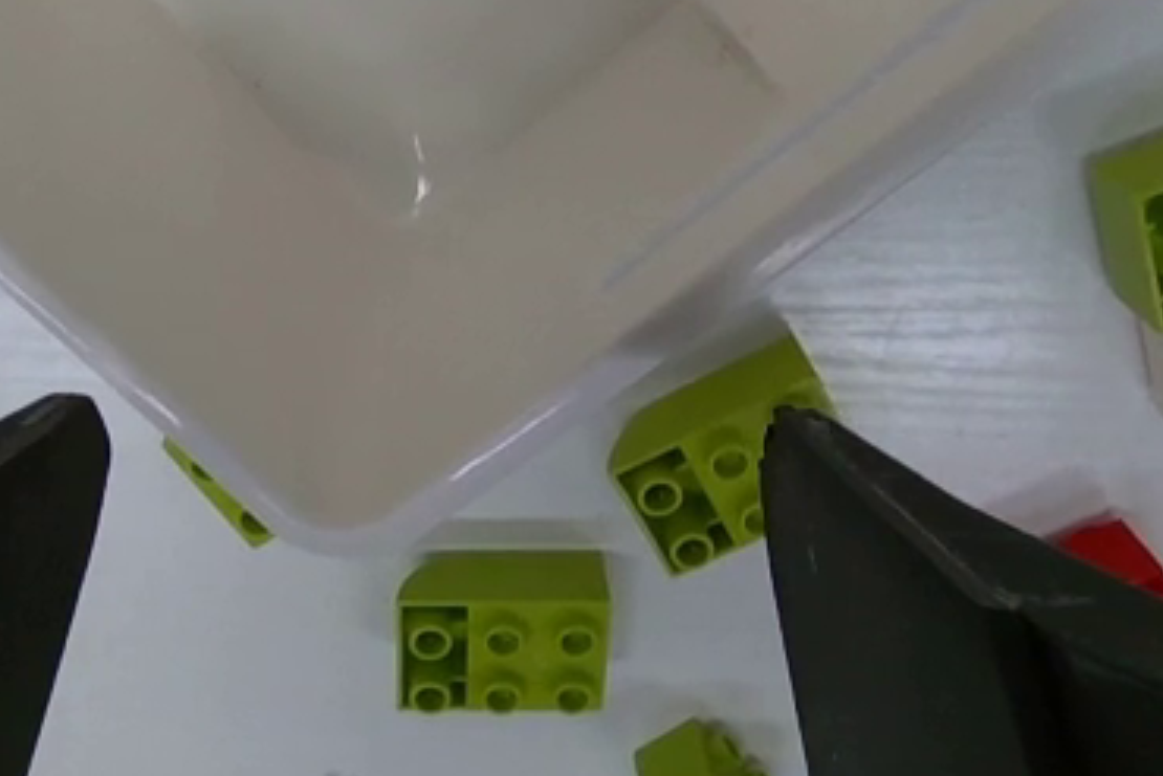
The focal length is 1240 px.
**Looking at the picture, what's the actual width of the small green lego near (x=501, y=626)? (in cm)**
Approx. 4.5cm.

**What's the camera depth reading for the small green lego near (x=501, y=626)? (in cm)**
Approx. 26.7cm.

